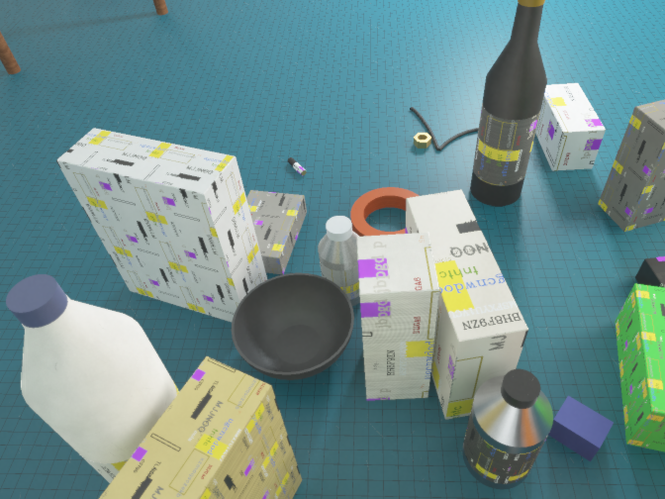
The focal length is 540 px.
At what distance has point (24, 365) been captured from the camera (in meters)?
0.36

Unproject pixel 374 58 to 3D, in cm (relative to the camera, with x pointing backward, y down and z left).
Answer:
(-112.5, -39.9, -8.8)

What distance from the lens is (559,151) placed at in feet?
2.67

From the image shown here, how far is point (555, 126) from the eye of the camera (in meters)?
0.81

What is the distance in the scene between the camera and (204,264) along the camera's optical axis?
0.61 m

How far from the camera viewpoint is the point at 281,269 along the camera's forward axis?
28.70 inches

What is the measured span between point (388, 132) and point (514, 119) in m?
0.29

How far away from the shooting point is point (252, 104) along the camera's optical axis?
104.0 cm

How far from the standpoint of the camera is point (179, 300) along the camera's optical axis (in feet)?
2.30

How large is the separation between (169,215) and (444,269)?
29.0 cm

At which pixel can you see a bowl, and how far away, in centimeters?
(293, 326), 67.3 centimeters

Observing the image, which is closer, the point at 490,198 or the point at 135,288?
the point at 135,288

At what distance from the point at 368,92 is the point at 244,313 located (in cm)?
57.2

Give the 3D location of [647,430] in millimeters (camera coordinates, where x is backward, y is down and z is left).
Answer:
(-516, 175, -305)

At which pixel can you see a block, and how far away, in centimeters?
(580, 428), 52.7 centimeters

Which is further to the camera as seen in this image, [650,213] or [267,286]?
[650,213]

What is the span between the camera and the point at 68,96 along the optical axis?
3.656 feet

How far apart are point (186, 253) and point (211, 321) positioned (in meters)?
0.12
